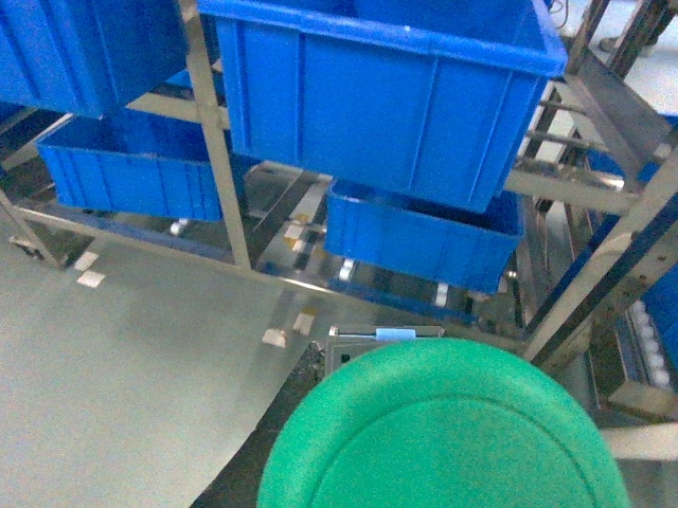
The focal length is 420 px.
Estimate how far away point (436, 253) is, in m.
0.941
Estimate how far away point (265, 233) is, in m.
1.050
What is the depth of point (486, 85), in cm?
38.6
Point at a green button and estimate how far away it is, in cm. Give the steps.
Pixel: (445, 434)
Opposite edges: (286, 423), (593, 423)
Apparent size = 593 - 286 = 307 px
Real size ~ 5.6 cm
Distance = focal length * real size / apparent size = 420 * 5.6 / 307 = 7.7 cm
